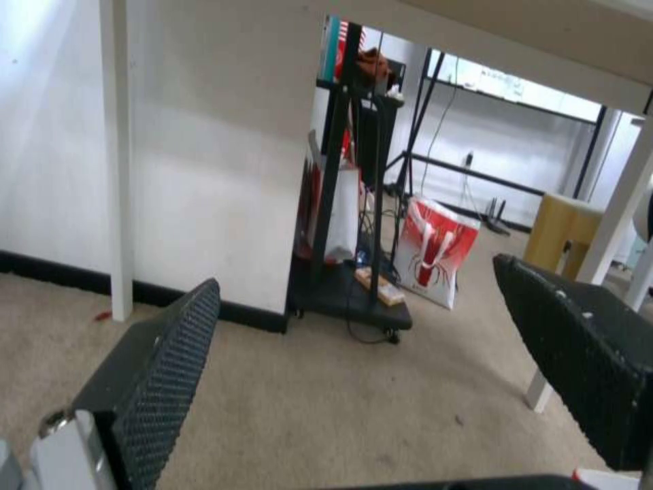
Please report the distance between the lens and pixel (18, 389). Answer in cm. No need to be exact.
64 centimeters

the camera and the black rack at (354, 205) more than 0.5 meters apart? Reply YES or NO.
YES

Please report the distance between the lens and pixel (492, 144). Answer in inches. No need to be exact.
114 inches

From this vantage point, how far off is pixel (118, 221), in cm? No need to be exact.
76 centimeters

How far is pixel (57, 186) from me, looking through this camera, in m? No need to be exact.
0.83 meters

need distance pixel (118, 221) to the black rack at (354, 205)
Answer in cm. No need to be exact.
68 centimeters

